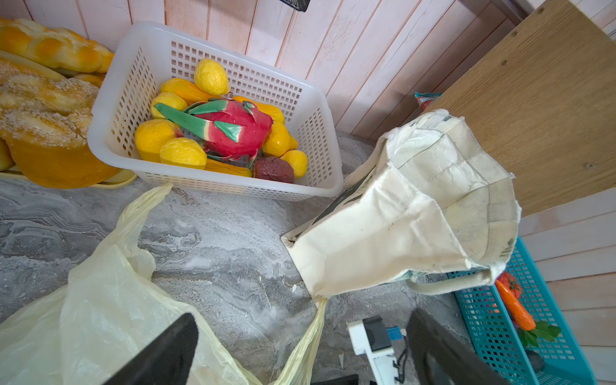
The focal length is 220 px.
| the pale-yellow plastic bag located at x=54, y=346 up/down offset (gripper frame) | down: 150 millimeters |
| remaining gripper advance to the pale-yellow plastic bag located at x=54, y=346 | 82 millimeters |
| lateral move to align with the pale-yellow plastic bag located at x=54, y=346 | left: 265 millimeters |
